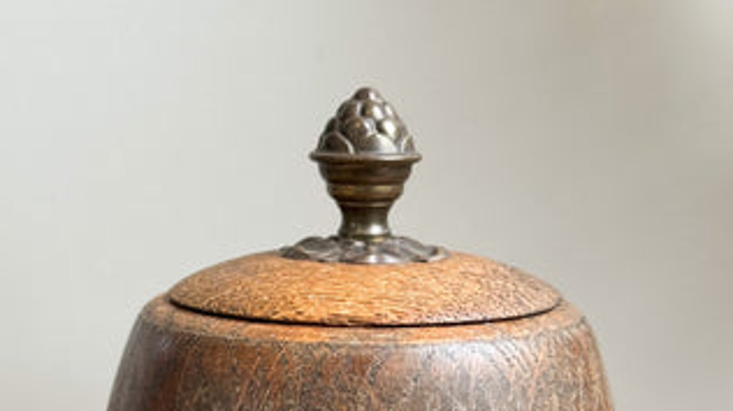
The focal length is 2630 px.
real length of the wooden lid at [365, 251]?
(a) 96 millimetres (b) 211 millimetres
(a)
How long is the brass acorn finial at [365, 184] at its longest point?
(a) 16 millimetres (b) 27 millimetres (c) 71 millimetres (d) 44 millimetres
(d)
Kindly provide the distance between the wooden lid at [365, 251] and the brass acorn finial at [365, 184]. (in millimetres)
17 millimetres.
